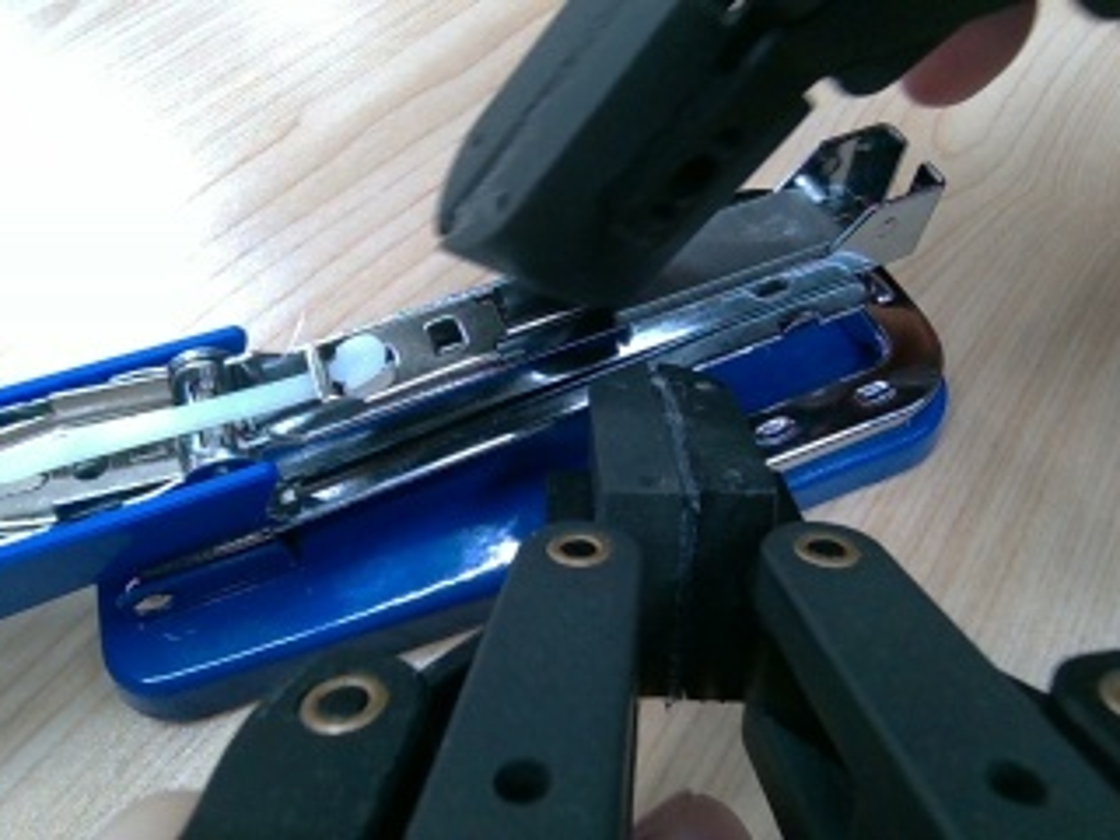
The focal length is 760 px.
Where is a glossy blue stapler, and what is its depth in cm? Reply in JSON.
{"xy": [285, 498], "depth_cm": 9.8}
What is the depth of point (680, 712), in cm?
10.3
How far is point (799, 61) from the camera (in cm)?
7.1
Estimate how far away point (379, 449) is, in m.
0.101
